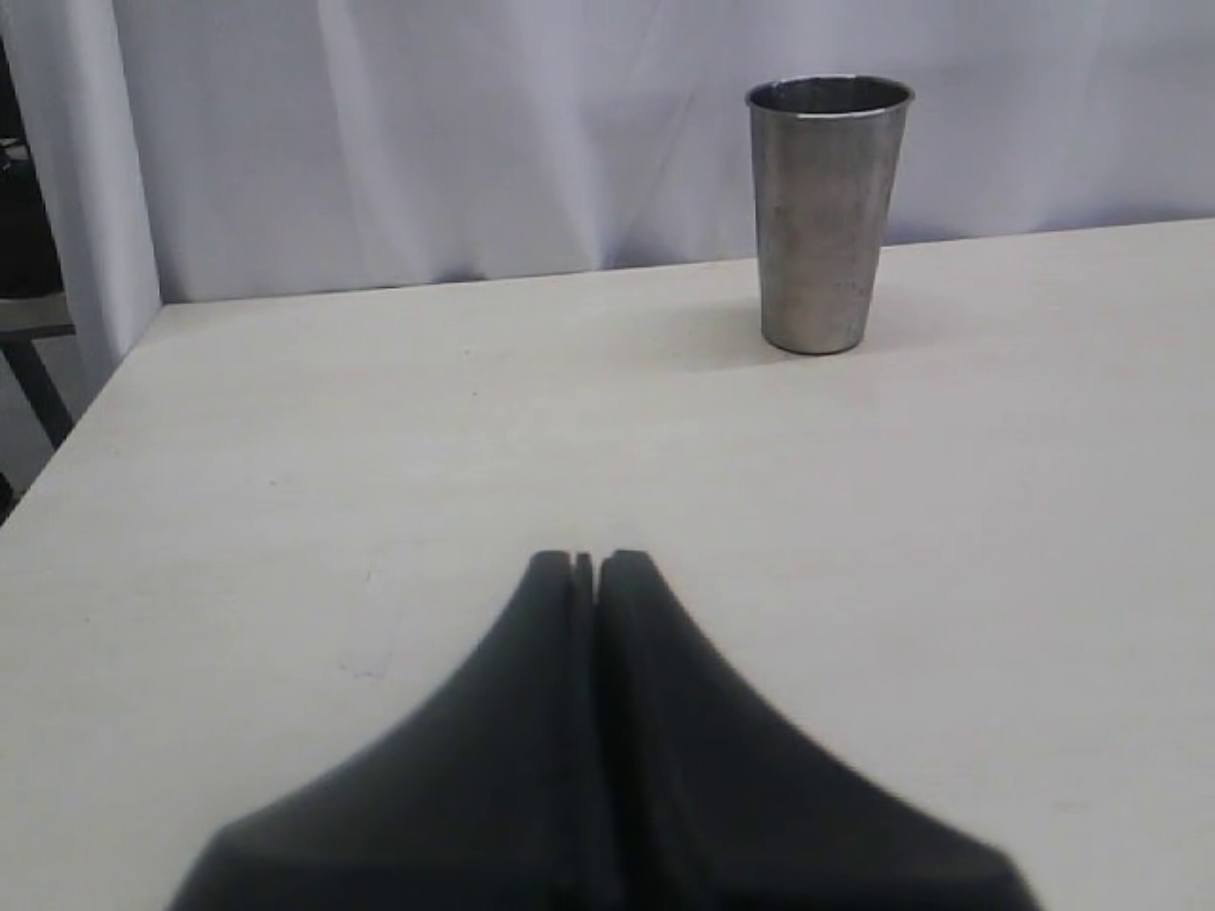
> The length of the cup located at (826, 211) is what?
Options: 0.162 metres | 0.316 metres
0.162 metres
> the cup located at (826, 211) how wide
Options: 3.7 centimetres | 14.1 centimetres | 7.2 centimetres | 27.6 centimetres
7.2 centimetres
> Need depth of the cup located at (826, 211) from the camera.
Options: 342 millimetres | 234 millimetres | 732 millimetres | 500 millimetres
500 millimetres
